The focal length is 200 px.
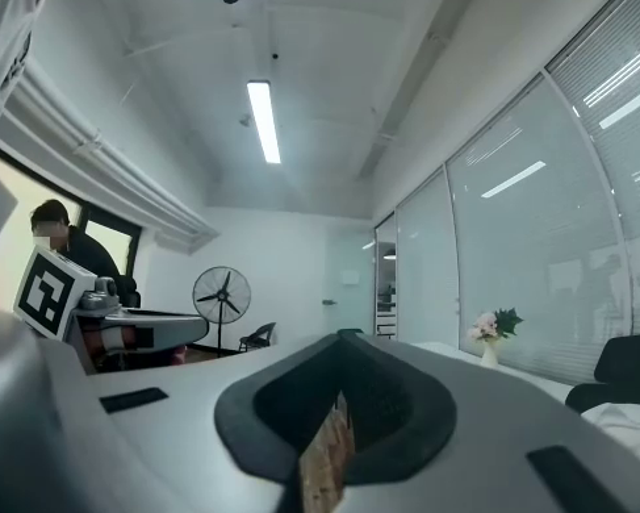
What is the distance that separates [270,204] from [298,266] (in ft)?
3.83

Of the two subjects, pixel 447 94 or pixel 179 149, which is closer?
pixel 447 94

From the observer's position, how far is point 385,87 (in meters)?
1.63

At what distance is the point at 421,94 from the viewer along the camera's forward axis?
168.1cm

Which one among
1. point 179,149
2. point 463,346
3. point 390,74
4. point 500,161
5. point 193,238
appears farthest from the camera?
point 193,238

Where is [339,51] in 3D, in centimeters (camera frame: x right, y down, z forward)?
(13.8, -199.6, 136.1)

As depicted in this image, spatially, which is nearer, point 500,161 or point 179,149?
point 500,161

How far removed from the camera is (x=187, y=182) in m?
2.69

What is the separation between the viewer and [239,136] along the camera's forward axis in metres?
2.54

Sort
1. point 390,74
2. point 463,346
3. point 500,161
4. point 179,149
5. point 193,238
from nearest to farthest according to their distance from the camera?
point 500,161
point 463,346
point 390,74
point 179,149
point 193,238

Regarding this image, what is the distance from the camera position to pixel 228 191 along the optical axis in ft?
10.81

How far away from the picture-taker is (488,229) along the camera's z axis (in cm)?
100.7

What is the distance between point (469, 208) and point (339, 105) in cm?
197.7

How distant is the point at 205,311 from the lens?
2418mm

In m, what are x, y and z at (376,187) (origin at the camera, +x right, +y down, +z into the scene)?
(1.001, -1.229, 3.302)

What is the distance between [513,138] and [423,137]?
1162 millimetres

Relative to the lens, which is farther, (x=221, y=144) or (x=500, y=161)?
(x=221, y=144)

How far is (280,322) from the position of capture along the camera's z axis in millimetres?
3053

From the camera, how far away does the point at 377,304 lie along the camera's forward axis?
3160mm

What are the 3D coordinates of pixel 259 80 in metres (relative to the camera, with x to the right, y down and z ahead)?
(-0.542, -1.420, 1.258)

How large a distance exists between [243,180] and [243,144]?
0.75m

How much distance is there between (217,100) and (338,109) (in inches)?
60.39

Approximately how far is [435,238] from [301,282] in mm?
2109
